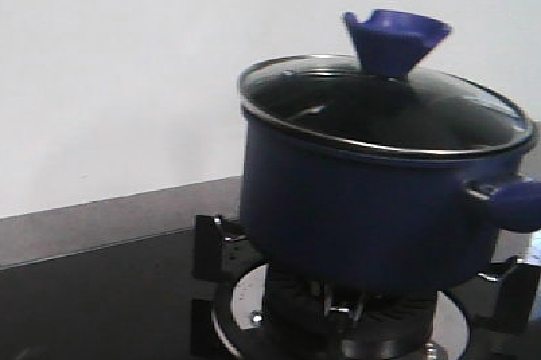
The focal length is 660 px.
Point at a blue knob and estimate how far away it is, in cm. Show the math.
Position in the image: (390, 42)
Endpoints: (353, 43), (438, 43)
Size in pixels = 438 - 353 = 85 px
True size ≈ 4.5 cm
Distance = focal length * true size / size in pixels = 660 * 4.5 / 85 = 34.9 cm
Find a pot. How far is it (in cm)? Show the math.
Position in the image: (384, 186)
Endpoints: (349, 14), (462, 280)
Size in pixels = sqrt((462 - 349)^2 + (280 - 14)^2) = 289 px
True size ≈ 16.0 cm
Distance = focal length * true size / size in pixels = 660 * 16.0 / 289 = 36.5 cm
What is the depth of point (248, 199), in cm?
39.8
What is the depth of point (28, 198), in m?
0.606
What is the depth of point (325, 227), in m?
0.357
